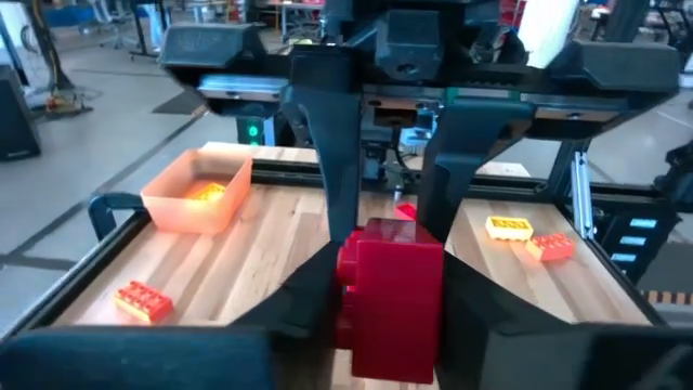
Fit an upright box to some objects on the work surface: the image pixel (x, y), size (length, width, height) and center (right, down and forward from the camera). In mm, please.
orange toy brick: [143, 302], [62, 31, 21], [-242, 131, 416] mm

